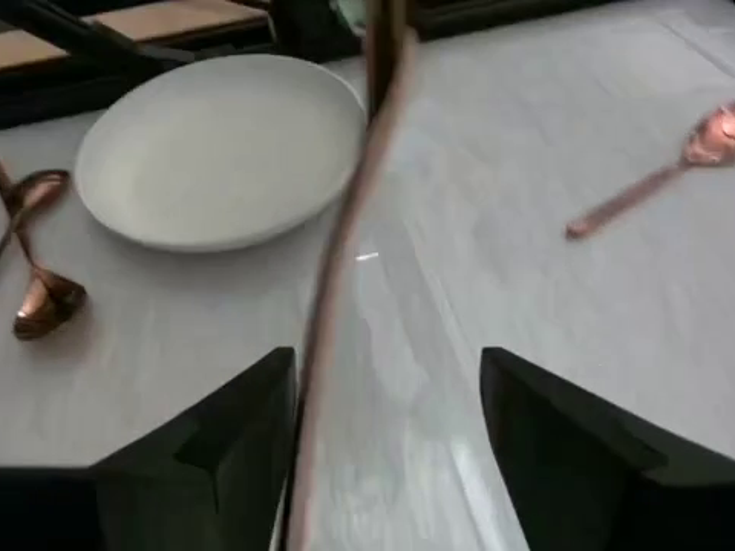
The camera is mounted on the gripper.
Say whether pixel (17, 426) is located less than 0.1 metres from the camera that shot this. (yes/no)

no

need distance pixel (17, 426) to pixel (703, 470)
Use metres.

about 0.284 metres

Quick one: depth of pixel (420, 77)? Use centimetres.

about 40.1 centimetres

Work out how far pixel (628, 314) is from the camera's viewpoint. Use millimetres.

about 261 millimetres

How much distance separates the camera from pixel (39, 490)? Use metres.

about 0.033 metres

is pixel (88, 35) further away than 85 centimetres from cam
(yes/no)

no

